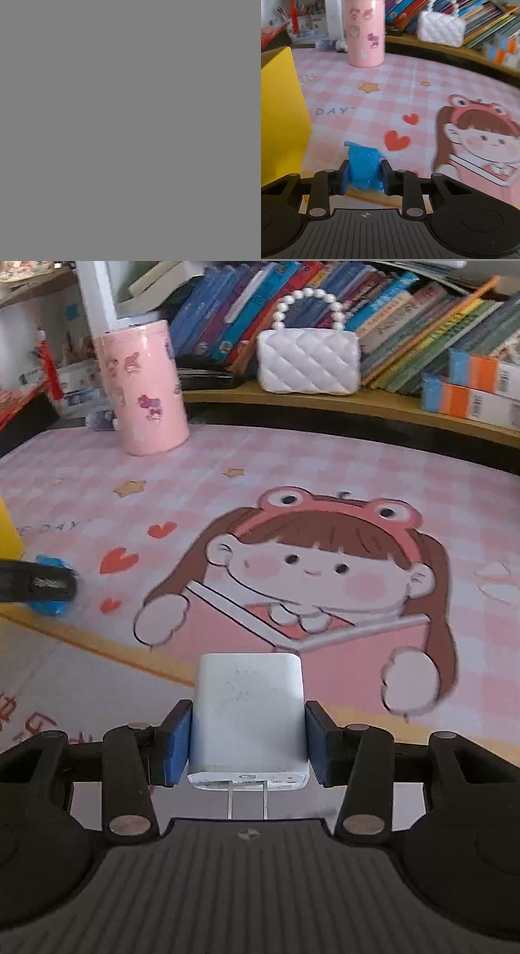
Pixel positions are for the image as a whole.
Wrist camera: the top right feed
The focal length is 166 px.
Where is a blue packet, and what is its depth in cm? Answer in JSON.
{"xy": [364, 166], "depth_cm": 13.3}
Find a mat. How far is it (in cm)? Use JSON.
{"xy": [411, 86], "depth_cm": 29.4}
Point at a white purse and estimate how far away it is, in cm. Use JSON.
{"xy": [441, 28], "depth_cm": 33.6}
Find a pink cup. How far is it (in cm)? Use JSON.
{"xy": [363, 30], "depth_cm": 29.0}
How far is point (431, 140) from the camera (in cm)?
20.4
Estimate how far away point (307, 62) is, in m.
0.387
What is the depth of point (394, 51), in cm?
42.2
